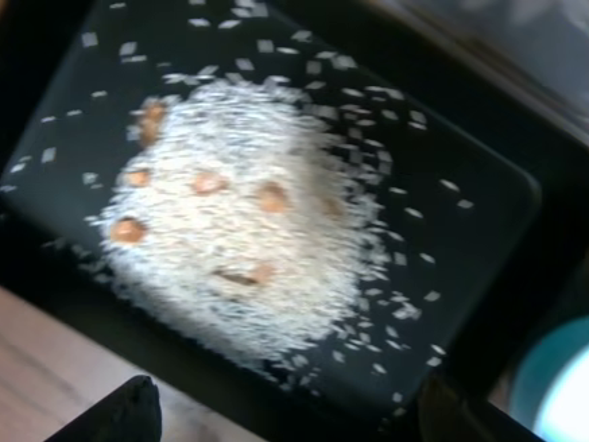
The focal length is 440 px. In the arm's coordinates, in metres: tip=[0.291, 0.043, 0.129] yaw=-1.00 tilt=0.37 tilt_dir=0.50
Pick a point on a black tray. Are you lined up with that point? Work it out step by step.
Black tray: pixel (334, 438)
Where the gripper would land: (277, 285)
Offset right in the image ~ 0.031 m
Offset up in the image ~ -0.083 m
Image right, in the arm's axes = (cos(yaw), sin(yaw)) = (cos(-1.00), sin(-1.00)) = (0.540, -0.841)
Image up, in the arm's axes = (-sin(yaw), cos(yaw)) = (0.841, 0.540)
Move = offset right * image right + offset up * image up = 0.031 * (0.540, -0.841) + (-0.083) * (0.841, 0.540) = (-0.053, -0.071) m
Goal = tip + move = (0.291, 0.043) + (-0.053, -0.071) = (0.238, -0.028) m
Distance to move = sqrt((-0.053)**2 + (-0.071)**2) = 0.089 m
Lined up (within 0.02 m)? 0.089 >= 0.02, so no
